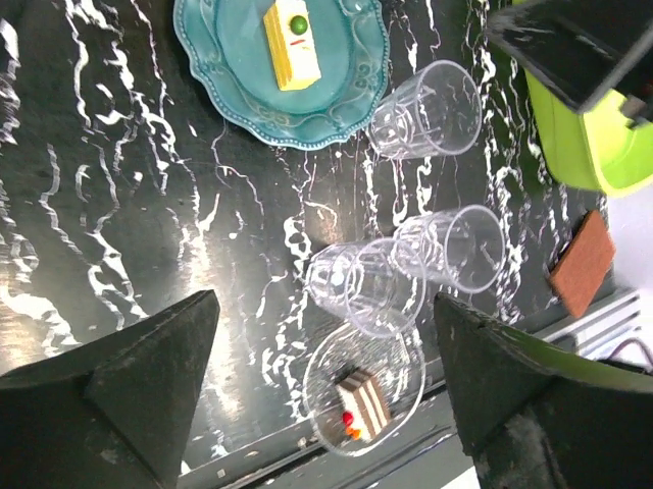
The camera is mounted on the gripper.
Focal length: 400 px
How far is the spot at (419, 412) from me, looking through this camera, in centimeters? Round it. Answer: About 47 centimeters
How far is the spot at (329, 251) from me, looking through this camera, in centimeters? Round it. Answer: About 39 centimeters
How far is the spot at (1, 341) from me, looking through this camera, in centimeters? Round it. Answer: About 28 centimeters
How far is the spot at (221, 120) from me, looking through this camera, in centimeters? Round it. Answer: About 35 centimeters
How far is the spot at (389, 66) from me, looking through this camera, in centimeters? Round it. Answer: About 43 centimeters
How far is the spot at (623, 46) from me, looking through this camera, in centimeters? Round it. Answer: About 18 centimeters
